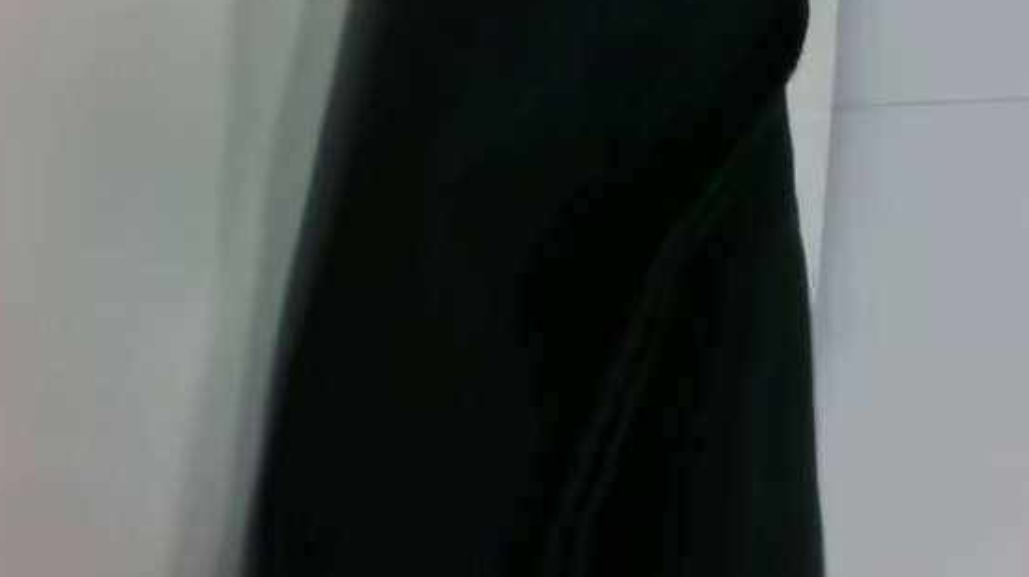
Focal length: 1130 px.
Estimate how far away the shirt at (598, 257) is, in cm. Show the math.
Physical size ≈ 9.5 cm
Endpoints: (312, 257), (802, 257)
Size in the image = 802 − 312 = 490 px
Depth = focal length × physical size / size in the image = 1130 × 9.5 / 490 = 21.9 cm
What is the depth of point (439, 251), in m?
0.190
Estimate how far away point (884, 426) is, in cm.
78.3
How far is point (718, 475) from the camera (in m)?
0.201
